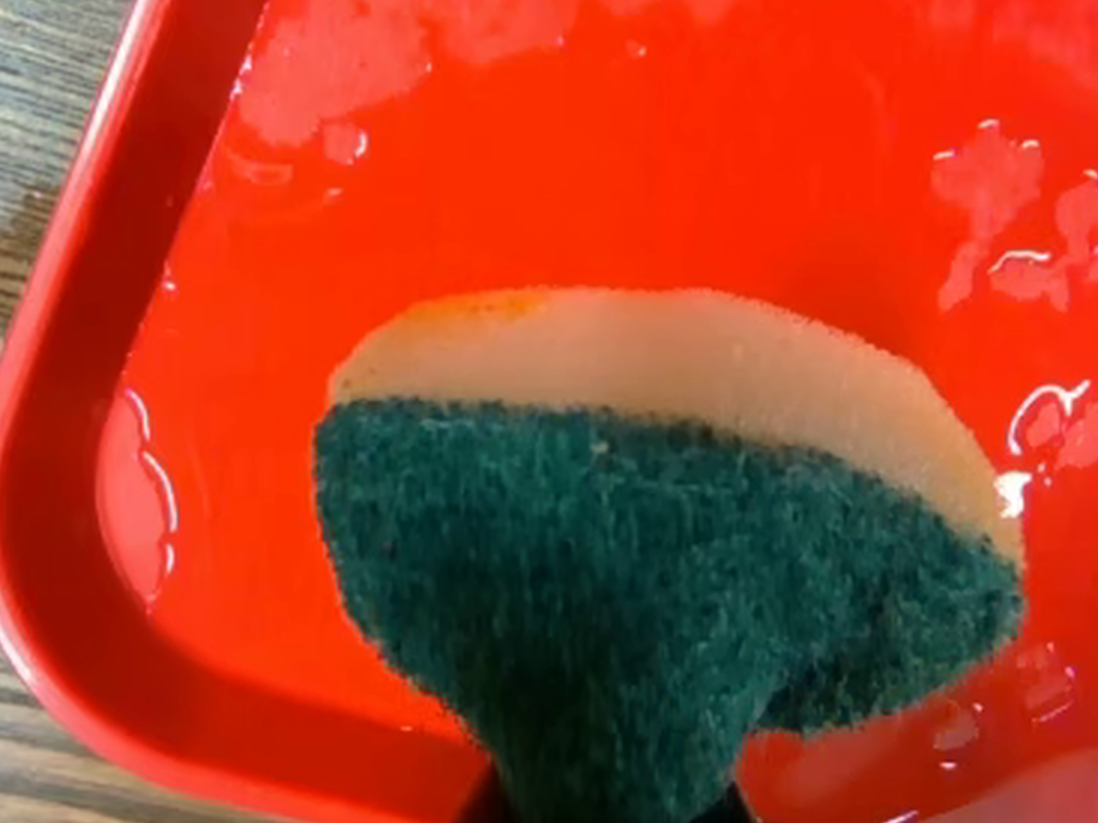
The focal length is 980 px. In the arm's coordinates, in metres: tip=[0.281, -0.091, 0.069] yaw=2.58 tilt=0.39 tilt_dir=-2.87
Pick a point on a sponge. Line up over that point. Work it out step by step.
Sponge: at (656, 546)
Going straight down, the gripper lands at: (485, 526)
Gap right in the image ≈ -0.002 m
Gap up in the image ≈ 0.028 m, after correcting for the viewing angle (in raw pixels, the point is below the landing spot)
Image right, in the arm's axes = (cos(yaw), sin(yaw)) = (cos(2.58), sin(2.58)) = (-0.846, 0.533)
Image up, in the arm's axes = (-sin(yaw), cos(yaw)) = (-0.533, -0.846)
Move = gap right × image right + gap up × image up = -0.002 × (-0.846, 0.533) + 0.028 × (-0.533, -0.846) = (-0.013, -0.025) m
Target = tip + move = (0.281, -0.091) + (-0.013, -0.025) = (0.268, -0.116) m
Distance to move = √((-0.013)² + (-0.025)²) = 0.028 m
Lined up before moving (within 0.02 m)? 0.028 ≥ 0.02, so no
